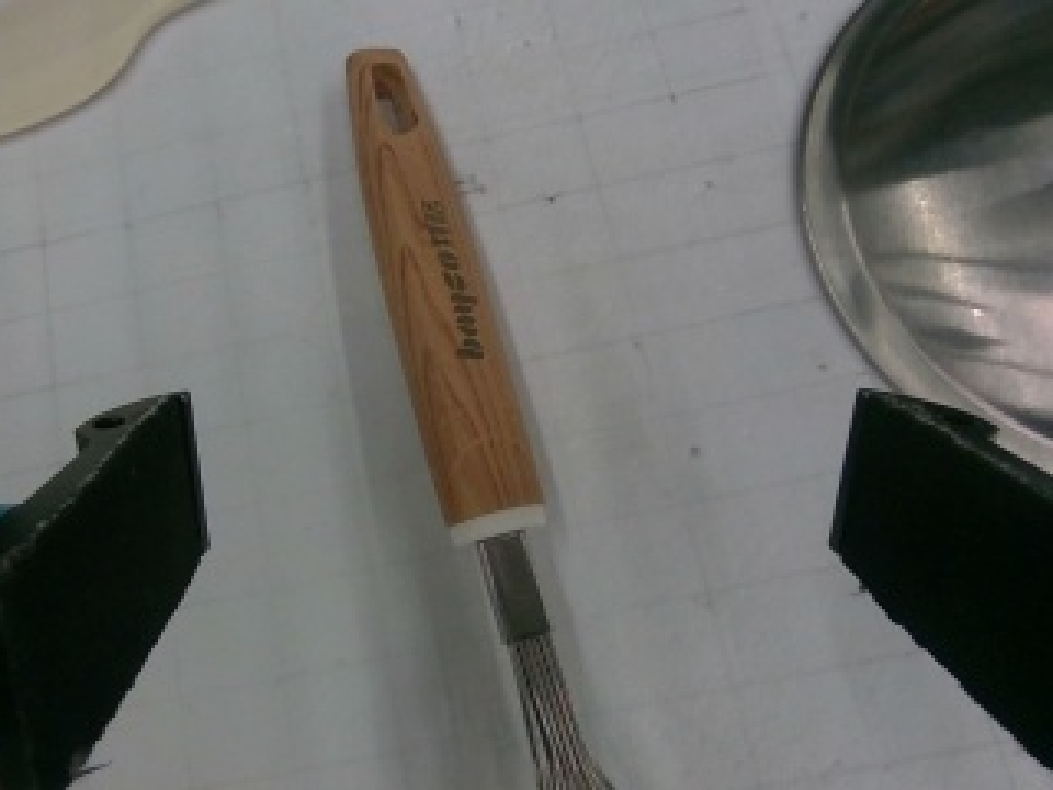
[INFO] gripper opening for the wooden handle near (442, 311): 0.8 inches
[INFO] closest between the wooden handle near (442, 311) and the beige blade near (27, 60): the wooden handle
